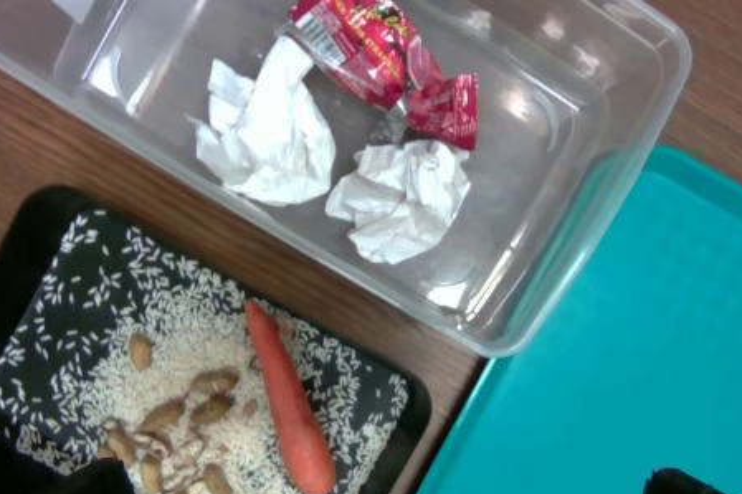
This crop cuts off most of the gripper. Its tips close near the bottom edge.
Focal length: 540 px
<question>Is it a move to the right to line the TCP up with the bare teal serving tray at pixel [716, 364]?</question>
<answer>yes</answer>
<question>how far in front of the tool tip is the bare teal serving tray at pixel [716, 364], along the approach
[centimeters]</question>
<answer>That'd be 24.1 cm.</answer>
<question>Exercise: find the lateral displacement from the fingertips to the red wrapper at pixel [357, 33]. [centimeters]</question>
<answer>It comes to 2.0 cm left.</answer>
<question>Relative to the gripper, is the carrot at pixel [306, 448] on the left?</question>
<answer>yes</answer>
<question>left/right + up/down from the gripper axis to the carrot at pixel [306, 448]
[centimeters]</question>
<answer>Aligning the claw with the carrot at pixel [306, 448] in the end effector's frame takes 5.1 cm left and 15.4 cm down.</answer>
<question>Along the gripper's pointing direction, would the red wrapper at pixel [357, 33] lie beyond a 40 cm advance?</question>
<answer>no</answer>
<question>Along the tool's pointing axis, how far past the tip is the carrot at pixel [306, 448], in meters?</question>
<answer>Around 0.184 m forward.</answer>
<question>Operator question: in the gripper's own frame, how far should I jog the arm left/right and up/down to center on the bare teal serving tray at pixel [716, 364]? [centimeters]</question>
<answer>The gripper should go 22.5 cm right and 13.0 cm down.</answer>
